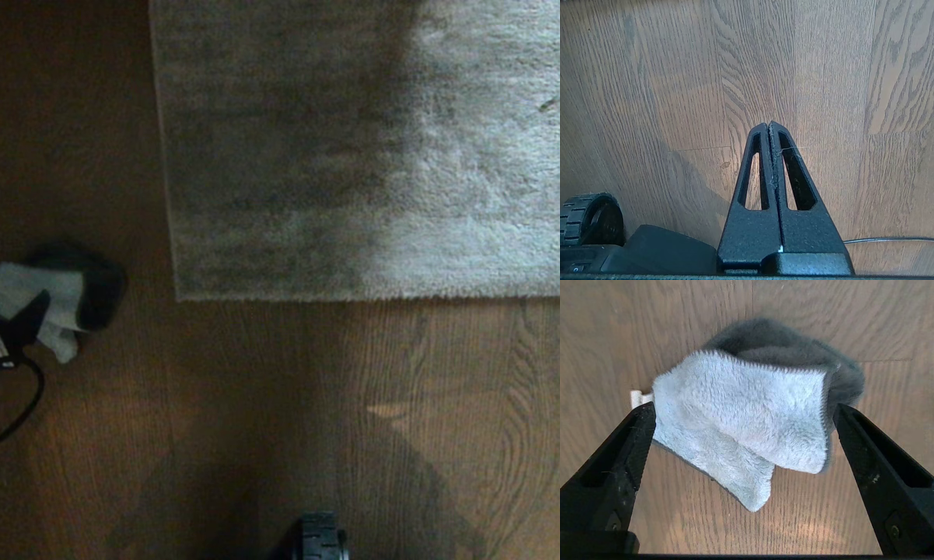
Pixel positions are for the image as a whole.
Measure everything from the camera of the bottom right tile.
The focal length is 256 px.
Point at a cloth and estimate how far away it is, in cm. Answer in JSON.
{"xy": [743, 424], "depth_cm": 15.9}
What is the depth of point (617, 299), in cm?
19.8
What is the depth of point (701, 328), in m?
0.200
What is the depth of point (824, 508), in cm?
25.8
